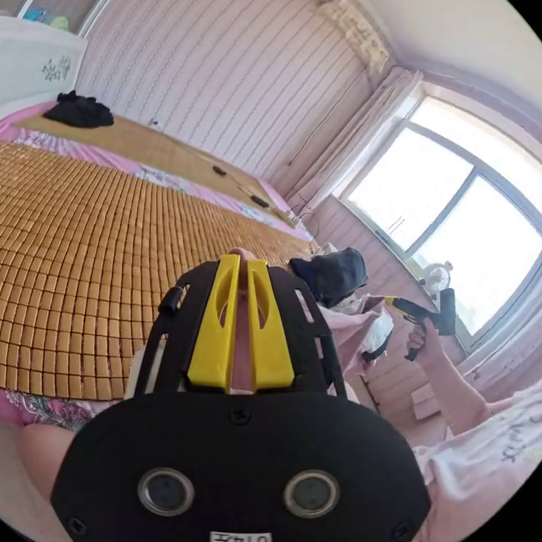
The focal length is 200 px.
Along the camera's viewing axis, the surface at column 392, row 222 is 180 centimetres out.
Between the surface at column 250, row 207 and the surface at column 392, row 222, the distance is 145 centimetres.
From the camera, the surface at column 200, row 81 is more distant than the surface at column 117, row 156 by 48 centimetres.
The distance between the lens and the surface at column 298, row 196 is 230 centimetres.
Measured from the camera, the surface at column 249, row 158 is 191 centimetres away.
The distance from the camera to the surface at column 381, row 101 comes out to 158 centimetres.
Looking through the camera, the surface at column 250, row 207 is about 126 centimetres away.
